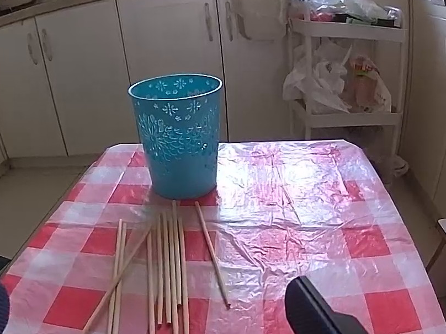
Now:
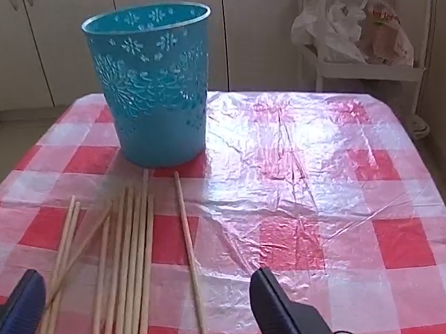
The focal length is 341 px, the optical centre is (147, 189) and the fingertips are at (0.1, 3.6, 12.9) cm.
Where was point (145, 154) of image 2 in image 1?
[172, 189]
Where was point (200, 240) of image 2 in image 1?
[218, 246]
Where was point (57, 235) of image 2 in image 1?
[112, 246]
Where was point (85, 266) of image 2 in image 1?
[136, 265]
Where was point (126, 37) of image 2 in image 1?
[166, 102]
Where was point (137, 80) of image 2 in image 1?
[172, 133]
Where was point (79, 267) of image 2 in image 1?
[132, 266]
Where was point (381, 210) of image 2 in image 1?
[349, 221]
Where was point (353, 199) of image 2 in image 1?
[327, 215]
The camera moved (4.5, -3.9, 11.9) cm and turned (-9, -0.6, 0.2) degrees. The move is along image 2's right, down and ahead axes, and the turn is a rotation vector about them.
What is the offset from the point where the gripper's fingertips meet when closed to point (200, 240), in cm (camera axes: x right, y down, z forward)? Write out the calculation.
In image 1: (218, 246)
Lens distortion: small
With the camera's turn undone = (218, 246) rotated by (9, 0.6, -0.2) degrees = (221, 192)
Shift in y = 192 - 240 = -48 px
Pixels from centre = 192 - 189 = 3 px
Depth = (focal length · move down - pixels from centre · move ahead) / shift = (341 · (-3.9) - 3 · 11.9) / (-48) = (-1329.9 - 35.7) / (-48) = -1365.6 / (-48) = 28.4 cm
Right of the camera ≈ 4.5 cm
Down from the camera ≈ 4.4 cm
From the fingertips = (right, down, depth) - fingertips = (4.5, 4.4, 28.4) - (0.1, 3.6, 12.9) = (4.4, 0.8, 15.5) cm
Between the fingers? no
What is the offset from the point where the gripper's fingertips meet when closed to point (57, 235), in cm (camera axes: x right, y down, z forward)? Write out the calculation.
In image 1: (112, 246)
Lens distortion: small
With the camera's turn undone = (112, 246) rotated by (9, 0.6, -0.2) degrees = (116, 192)
Shift in x = 116 - 57 = 59 px
Pixels from centre = 116 - 147 = -31 px
Depth = (focal length · move right - pixels from centre · move ahead) / shift = (341 · 4.5 - (-31) · 11.9) / 59 = (1534.5 - (-368.9)) / 59 = 1903.4 / 59 = 32.3 cm
Right of the camera ≈ -8.8 cm
Down from the camera ≈ 4.5 cm
From the fingertips = (right, down, depth) - fingertips = (-8.8, 4.5, 32.3) - (0.1, 3.6, 12.9) = (-8.9, 0.9, 19.4) cm
Between the fingers? no
